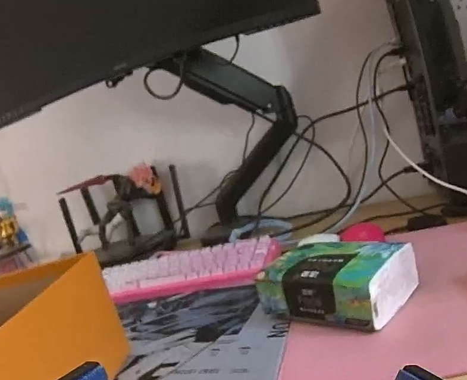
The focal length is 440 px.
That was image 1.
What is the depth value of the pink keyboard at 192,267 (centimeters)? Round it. 62 centimetres.
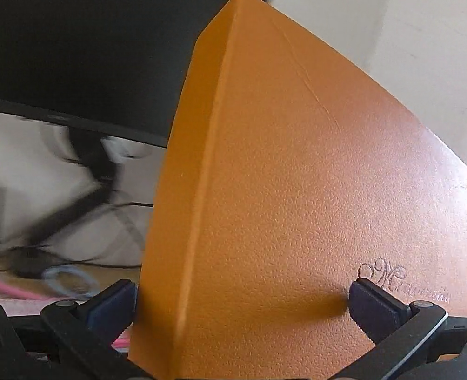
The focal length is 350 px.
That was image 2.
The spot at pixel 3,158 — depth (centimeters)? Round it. 59 centimetres.
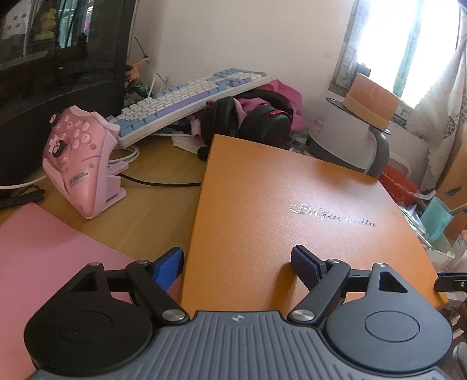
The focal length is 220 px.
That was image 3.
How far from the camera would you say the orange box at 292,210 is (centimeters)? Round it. 20 centimetres.
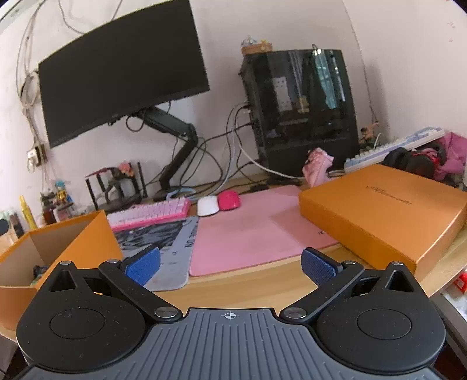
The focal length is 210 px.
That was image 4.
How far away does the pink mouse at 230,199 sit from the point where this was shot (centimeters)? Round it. 57 centimetres.
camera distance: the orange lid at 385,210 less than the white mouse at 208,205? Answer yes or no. Yes.
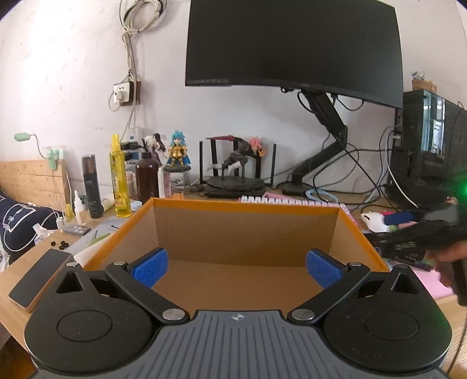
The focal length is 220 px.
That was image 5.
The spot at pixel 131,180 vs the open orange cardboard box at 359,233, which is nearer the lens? The open orange cardboard box at 359,233.
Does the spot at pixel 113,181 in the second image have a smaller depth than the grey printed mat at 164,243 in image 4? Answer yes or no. No.
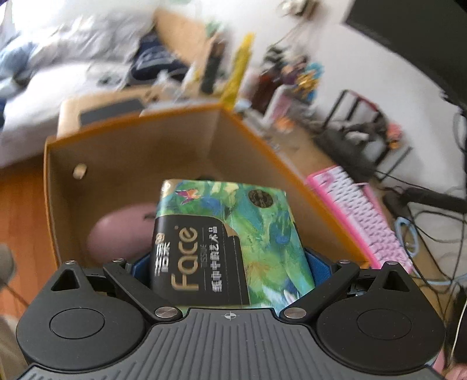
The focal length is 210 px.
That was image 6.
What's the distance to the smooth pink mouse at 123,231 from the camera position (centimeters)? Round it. 23 centimetres.
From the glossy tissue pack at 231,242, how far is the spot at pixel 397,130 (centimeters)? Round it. 61 centimetres.
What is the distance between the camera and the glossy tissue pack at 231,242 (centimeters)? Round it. 11 centimetres.
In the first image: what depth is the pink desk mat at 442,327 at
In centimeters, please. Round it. 33 centimetres.
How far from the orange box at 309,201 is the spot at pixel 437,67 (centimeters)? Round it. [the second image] 117 centimetres.
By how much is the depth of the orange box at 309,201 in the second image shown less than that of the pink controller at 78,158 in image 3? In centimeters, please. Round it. 3 centimetres.
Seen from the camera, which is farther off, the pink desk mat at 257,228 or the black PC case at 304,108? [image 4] The black PC case.
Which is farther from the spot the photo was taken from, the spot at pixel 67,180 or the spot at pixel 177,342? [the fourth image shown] The spot at pixel 67,180.
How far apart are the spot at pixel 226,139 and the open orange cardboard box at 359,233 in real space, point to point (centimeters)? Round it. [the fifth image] 56 centimetres.
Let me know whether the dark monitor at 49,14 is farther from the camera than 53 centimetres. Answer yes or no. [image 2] No.
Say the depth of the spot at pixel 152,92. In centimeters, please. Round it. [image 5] 73 centimetres.
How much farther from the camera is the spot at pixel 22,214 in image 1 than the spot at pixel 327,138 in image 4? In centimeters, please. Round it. 34 centimetres.
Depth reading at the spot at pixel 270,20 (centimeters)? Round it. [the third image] 45 centimetres.
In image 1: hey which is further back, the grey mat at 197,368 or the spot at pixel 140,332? The spot at pixel 140,332.
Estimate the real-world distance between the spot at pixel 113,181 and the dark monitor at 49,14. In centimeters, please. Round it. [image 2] 41 centimetres.
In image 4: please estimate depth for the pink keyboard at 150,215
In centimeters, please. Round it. 60 centimetres.
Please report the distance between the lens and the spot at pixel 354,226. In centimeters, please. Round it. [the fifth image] 25 centimetres.
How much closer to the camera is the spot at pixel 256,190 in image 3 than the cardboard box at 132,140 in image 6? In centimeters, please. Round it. 5 centimetres.
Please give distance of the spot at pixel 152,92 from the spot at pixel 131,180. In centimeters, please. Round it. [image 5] 40 centimetres.
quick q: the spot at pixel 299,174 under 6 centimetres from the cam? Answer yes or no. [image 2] No.
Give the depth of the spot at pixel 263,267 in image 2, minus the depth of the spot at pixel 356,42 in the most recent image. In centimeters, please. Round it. -35 centimetres.
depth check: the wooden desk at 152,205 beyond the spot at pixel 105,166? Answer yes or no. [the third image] Yes.
